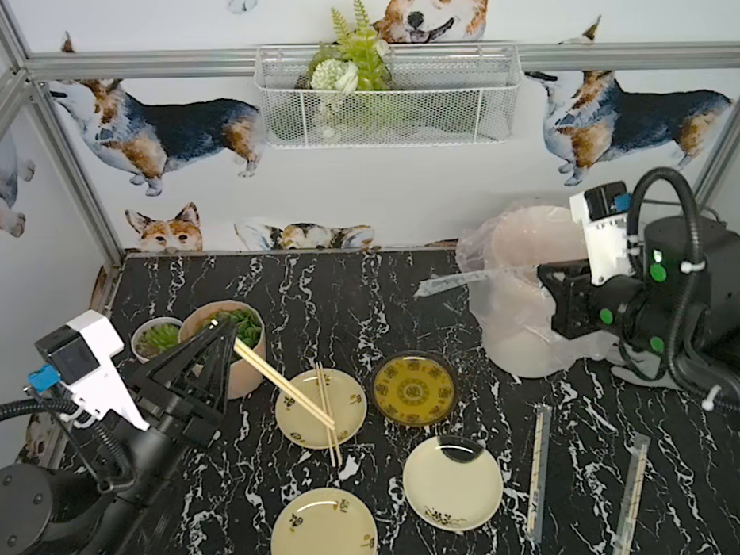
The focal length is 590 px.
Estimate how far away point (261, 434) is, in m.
0.975
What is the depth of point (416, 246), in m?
1.295
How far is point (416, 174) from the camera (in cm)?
115.8
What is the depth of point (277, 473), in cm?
93.4
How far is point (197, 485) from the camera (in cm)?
92.3
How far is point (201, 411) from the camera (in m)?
0.480
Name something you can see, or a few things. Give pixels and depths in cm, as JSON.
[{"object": "cream plate", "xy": [322, 537], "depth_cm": 85.7}, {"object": "cream plate chipped right", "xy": [470, 491], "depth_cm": 89.7}]
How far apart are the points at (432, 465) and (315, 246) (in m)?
0.562
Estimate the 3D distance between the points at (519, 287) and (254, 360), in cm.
45.8
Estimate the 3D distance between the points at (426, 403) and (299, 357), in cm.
24.5
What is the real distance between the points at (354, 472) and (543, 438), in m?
0.313
